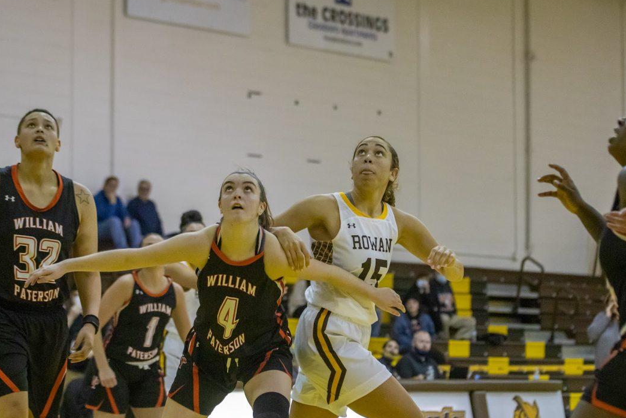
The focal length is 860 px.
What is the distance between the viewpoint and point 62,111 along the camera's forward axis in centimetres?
1387

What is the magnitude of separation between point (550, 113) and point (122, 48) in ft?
31.9

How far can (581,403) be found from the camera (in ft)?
10.6

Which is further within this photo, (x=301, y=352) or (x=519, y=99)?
(x=519, y=99)

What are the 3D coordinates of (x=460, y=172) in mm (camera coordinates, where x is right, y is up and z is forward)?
(3070, 761, 17822)

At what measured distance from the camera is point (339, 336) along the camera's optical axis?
4.69 metres

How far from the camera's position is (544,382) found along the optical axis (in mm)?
9353

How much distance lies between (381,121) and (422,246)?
11.8 meters

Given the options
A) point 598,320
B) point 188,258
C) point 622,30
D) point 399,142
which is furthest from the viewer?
point 622,30

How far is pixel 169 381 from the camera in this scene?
7.70 meters

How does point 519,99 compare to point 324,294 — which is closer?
point 324,294

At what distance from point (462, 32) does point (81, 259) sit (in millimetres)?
14972

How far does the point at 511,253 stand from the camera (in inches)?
730

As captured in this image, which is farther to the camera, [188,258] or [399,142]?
[399,142]

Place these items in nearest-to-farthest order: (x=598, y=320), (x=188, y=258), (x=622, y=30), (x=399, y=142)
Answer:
(x=188, y=258) < (x=598, y=320) < (x=399, y=142) < (x=622, y=30)

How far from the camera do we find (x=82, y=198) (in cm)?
506

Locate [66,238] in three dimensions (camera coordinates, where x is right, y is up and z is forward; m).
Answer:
(-1.40, -0.17, 4.91)

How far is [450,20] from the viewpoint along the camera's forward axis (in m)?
18.1

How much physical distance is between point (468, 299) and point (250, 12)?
684cm

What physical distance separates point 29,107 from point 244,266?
1021cm

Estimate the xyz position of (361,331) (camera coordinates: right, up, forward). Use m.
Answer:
(0.27, -0.69, 4.83)

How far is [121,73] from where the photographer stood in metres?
14.4

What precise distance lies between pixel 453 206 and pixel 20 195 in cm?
1369
